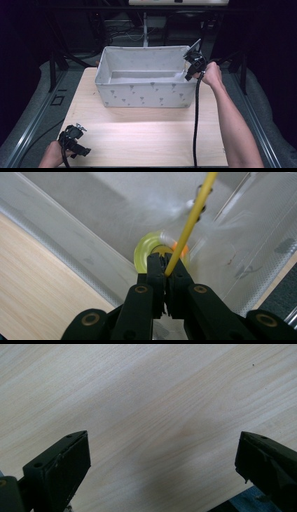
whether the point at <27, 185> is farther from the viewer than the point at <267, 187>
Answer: Yes.
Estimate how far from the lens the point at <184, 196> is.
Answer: 10.9 inches.
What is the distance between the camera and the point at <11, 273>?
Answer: 12.1 inches.
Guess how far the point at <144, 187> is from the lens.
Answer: 11.1 inches.
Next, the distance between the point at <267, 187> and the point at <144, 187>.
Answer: 7.4 inches.
